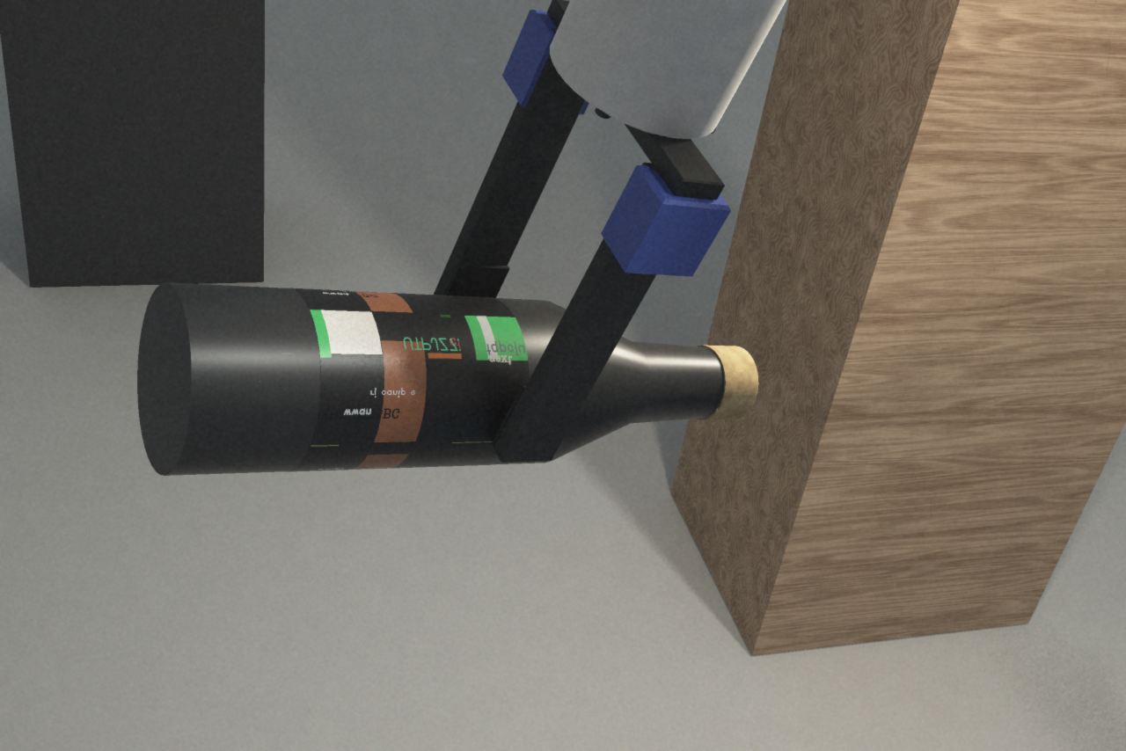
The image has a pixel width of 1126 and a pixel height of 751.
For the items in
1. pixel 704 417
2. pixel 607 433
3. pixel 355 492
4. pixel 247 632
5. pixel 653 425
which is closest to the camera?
pixel 607 433

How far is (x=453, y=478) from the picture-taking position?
180.1cm

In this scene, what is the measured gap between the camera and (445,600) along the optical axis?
160.8 cm

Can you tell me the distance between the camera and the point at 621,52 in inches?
14.01

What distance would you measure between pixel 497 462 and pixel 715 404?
0.10 m

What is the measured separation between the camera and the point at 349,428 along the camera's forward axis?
406 mm

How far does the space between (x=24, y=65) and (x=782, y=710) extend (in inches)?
53.62

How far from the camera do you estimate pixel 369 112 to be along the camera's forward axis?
2749mm

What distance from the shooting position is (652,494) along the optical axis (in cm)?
183.2

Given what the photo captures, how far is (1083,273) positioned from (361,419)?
1138mm

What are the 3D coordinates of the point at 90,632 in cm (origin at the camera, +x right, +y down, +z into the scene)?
(-54.6, 29.7, 148.9)

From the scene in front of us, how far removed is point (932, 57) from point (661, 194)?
2.946 feet

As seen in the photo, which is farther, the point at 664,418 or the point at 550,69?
the point at 664,418

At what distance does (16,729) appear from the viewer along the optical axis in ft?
4.49

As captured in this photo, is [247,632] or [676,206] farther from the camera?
[247,632]

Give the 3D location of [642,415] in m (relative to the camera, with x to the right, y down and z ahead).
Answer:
(0.030, 0.015, 0.488)

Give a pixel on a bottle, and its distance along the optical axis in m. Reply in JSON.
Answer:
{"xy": [383, 379], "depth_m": 0.408}

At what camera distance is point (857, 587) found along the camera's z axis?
5.157ft
